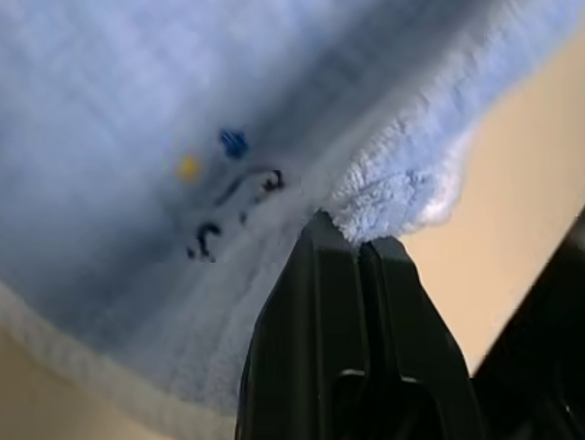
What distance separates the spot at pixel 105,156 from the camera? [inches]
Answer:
7 inches.
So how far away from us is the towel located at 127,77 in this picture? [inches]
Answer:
7 inches.
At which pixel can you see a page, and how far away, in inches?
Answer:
I can't find the page in this picture.
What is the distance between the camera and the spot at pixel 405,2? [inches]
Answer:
9 inches.
